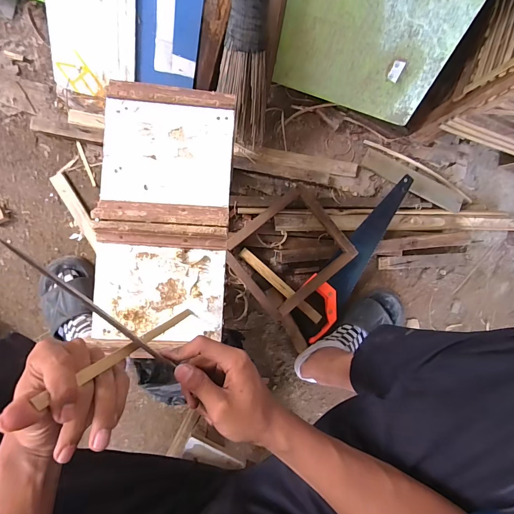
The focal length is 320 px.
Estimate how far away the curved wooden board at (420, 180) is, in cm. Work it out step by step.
Opposite edges: (365, 152), (462, 203)
True size ≈ 27.1 cm
Size in the image = √((462 - 365)² + (203 - 152)²) = 110 px
Distance from the camera = focal length · true size / size in the image = 320 · 27.1 / 110 = 78.8 cm
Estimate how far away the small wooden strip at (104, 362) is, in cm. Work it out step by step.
Opposite edges: (33, 406), (193, 313)
True size ≈ 19.5 cm
Size in the image = √((193 - 33)² + (406 - 313)²) = 185 px
Distance from the camera = focal length · true size / size in the image = 320 · 19.5 / 185 = 33.7 cm
